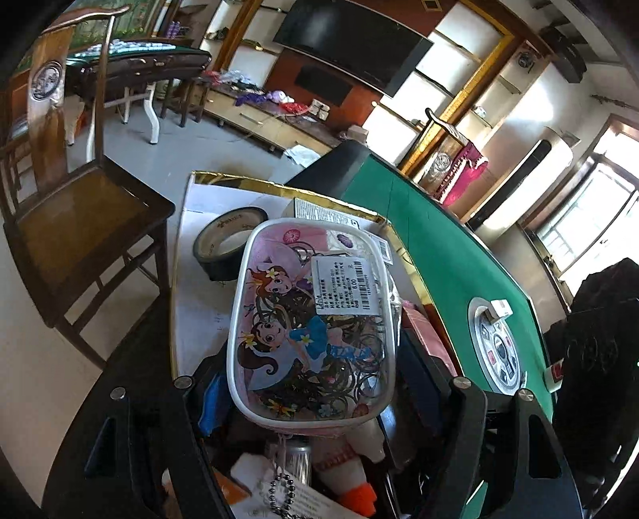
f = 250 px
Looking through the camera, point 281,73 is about 171.3 centimetres away.
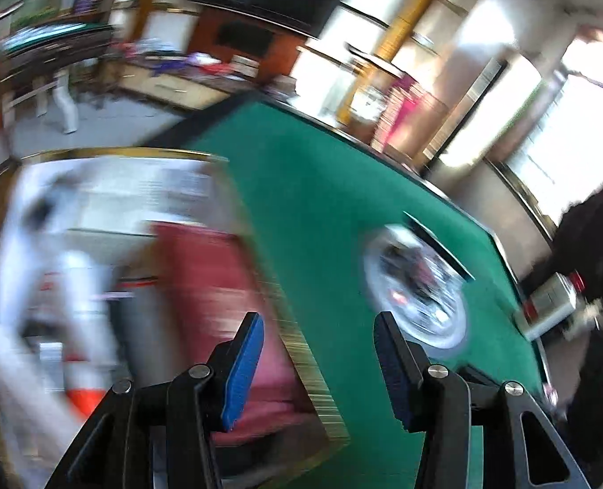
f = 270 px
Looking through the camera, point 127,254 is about 17.4 centimetres away.
